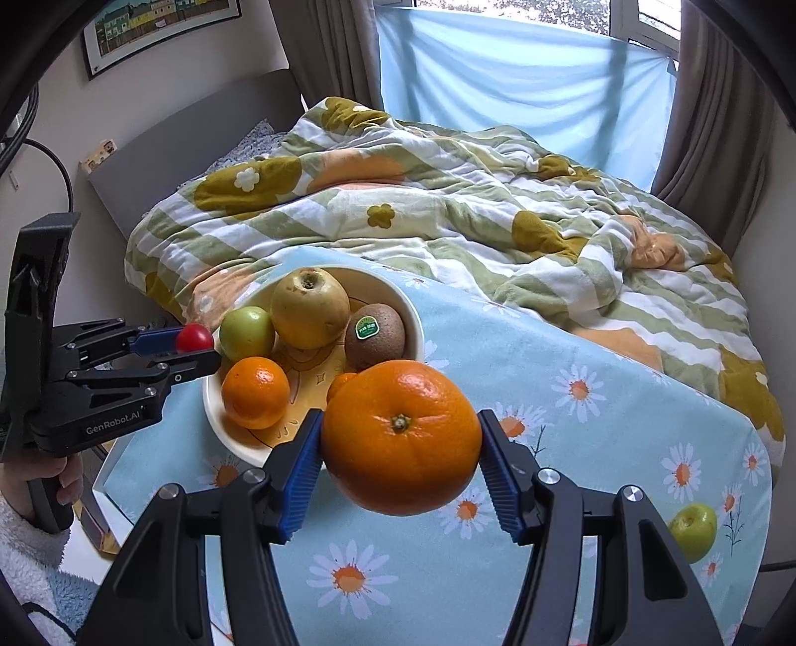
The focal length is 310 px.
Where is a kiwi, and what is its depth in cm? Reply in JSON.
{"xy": [374, 333], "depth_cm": 23.3}
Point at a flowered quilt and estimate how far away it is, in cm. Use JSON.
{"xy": [493, 216], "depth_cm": 60.9}
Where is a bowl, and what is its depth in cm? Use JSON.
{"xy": [311, 371], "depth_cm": 26.3}
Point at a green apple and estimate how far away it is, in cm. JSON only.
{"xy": [247, 333], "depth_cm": 23.8}
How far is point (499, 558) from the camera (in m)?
0.17
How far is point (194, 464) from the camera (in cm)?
22.2
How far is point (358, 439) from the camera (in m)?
0.09
